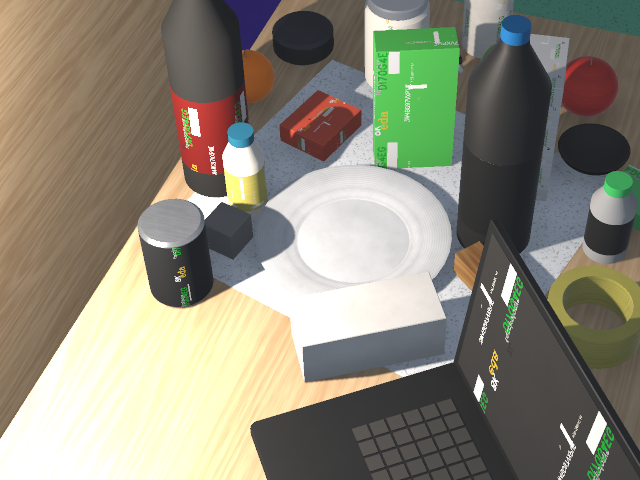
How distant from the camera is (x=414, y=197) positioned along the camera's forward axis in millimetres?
1471

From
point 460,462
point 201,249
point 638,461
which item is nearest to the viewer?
point 638,461

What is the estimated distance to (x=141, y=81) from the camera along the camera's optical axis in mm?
1926

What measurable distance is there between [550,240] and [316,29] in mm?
464

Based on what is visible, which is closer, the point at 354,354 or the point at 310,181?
the point at 354,354

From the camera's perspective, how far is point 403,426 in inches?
49.14

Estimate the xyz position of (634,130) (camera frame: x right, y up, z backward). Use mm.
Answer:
(407, 142, -1558)

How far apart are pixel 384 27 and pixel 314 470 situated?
0.600 metres

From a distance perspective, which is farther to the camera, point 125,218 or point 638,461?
point 125,218

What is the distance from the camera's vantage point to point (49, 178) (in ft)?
5.629

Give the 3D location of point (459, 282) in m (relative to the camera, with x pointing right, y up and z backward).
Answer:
(0.161, -0.049, -1.394)

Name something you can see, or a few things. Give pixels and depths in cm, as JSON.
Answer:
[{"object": "box", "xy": [414, 97], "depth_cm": 143.6}, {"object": "block", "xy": [228, 230], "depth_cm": 140.2}]

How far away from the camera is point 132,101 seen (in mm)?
1913

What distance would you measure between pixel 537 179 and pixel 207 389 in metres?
0.434

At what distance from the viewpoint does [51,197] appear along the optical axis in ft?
5.693

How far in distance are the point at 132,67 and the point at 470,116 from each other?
763 millimetres

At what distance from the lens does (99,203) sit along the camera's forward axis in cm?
188.9

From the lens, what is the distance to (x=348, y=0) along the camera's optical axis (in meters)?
1.763
